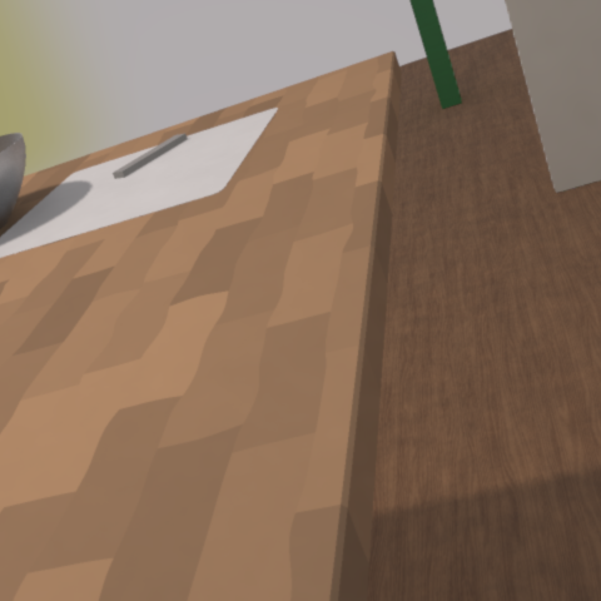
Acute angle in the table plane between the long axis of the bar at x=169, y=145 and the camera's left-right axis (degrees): 53°
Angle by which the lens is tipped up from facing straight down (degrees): 68°
